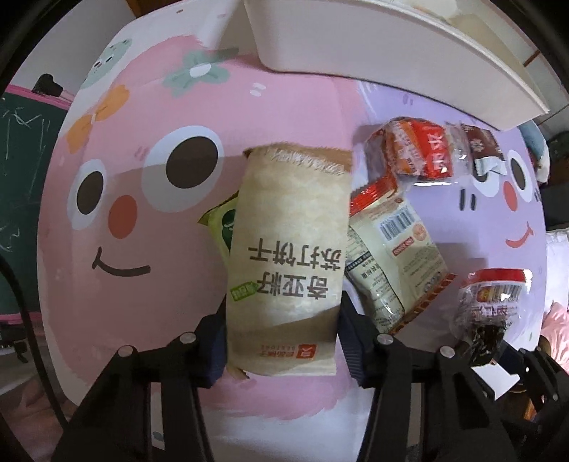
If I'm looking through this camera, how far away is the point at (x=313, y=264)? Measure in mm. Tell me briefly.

The depth of the point at (x=313, y=264) is 100 mm.

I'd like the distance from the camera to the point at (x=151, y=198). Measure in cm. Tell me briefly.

The distance between the lens and the point at (x=151, y=198) is 13.7 cm.

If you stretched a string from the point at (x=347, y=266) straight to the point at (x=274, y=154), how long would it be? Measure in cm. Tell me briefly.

The 3D distance between the point at (x=347, y=266) and the point at (x=274, y=154) comes to 7.0 cm.

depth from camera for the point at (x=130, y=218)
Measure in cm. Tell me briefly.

Looking through the camera, the point at (x=130, y=218) is about 13.5 cm away.

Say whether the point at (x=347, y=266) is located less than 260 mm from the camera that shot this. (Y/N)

Y

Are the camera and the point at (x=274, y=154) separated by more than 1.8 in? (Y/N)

Y

